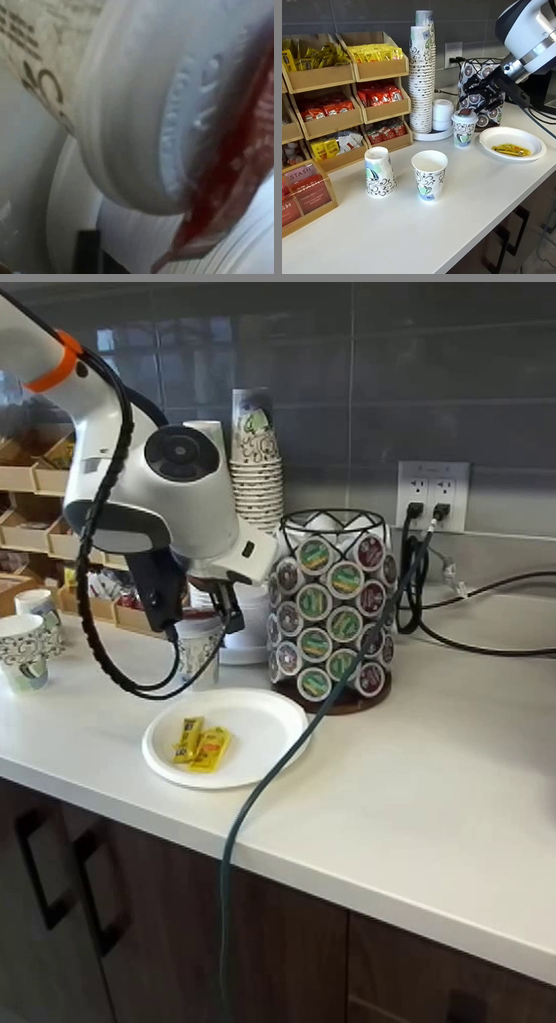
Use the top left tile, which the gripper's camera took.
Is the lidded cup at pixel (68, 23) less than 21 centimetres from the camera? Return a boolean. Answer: true
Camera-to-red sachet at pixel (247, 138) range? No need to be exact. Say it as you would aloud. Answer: fifteen centimetres
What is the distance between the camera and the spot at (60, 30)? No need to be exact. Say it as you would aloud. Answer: fifteen centimetres
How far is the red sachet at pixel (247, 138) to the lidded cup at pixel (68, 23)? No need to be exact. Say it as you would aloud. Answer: five centimetres
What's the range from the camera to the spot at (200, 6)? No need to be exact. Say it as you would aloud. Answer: thirteen centimetres
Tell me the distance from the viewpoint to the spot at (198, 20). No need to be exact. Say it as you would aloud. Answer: thirteen centimetres
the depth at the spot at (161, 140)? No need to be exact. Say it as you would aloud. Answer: fourteen centimetres
